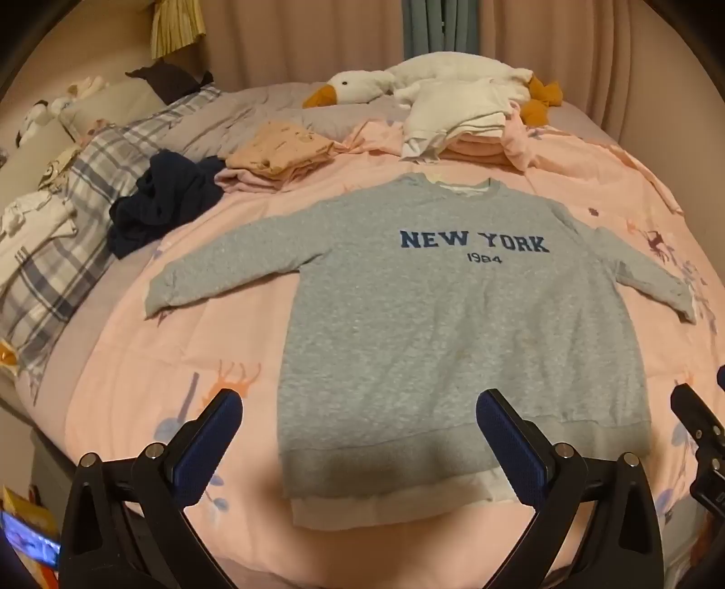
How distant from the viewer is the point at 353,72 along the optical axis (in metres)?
0.678

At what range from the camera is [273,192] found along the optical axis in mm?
489

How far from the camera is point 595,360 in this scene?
22.4cm

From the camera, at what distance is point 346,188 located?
476 mm

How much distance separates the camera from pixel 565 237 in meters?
0.349

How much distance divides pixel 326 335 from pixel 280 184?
362 millimetres

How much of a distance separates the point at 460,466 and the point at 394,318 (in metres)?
0.159

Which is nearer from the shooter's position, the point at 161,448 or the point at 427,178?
the point at 161,448

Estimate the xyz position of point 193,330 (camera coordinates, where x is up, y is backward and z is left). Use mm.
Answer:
(-23, -304, 208)

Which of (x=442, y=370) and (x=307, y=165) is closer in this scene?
(x=442, y=370)

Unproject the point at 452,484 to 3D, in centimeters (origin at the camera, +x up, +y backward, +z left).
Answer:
(-12.9, -17.3, -6.9)

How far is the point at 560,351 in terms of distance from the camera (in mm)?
232

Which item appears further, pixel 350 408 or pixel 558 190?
pixel 558 190

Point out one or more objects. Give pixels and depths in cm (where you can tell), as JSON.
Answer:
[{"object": "white goose plush", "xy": [431, 73]}, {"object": "pink bedspread", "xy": [136, 354], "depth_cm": 28.4}, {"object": "crumpled dark navy garment", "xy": [163, 200], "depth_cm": 39.8}]

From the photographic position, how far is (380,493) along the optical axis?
0.178 meters

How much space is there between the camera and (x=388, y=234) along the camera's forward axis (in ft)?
1.225

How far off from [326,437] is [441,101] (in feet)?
2.143

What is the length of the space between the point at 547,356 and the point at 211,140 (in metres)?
0.908
